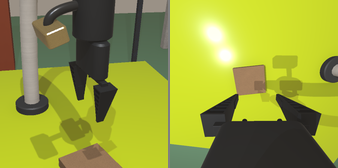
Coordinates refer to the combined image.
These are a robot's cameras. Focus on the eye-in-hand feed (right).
Question: The box near x=249, y=79 sits on which side of the fingers, left or right?
Answer: Left.

Question: distance camera the box near x=249, y=79
Answer: 265 mm.

Question: by how far is the box near x=249, y=79 above or below the gripper axis in the wrist cam image
Answer: 4 mm up.

